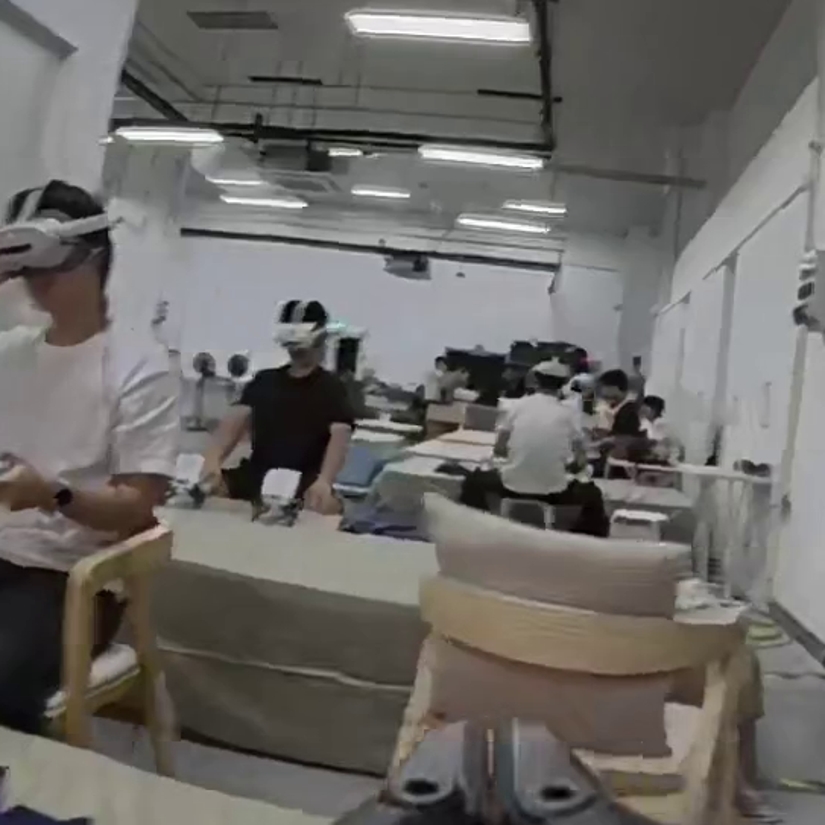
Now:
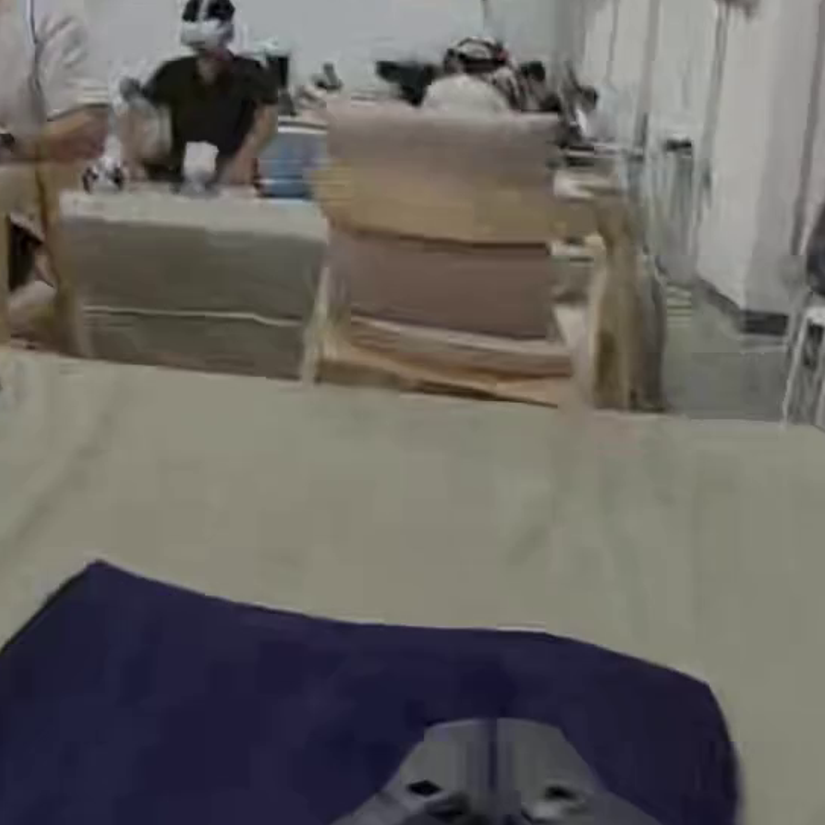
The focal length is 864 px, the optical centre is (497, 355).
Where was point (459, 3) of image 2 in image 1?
[528, 296]
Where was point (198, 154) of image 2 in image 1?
[280, 479]
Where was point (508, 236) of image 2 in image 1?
[630, 667]
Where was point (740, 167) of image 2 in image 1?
[822, 498]
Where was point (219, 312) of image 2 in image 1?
[299, 668]
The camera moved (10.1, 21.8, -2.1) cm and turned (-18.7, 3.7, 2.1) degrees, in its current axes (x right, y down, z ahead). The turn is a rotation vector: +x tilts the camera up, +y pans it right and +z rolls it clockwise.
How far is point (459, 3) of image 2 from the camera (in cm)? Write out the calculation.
Match in image 1: (528, 296)
Lens distortion: too large to triangulate
Depth ≈ 741.6 cm
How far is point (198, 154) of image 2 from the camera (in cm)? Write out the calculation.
Match in image 1: (280, 479)
Lens distortion: too large to triangulate
Depth ≈ 282.4 cm
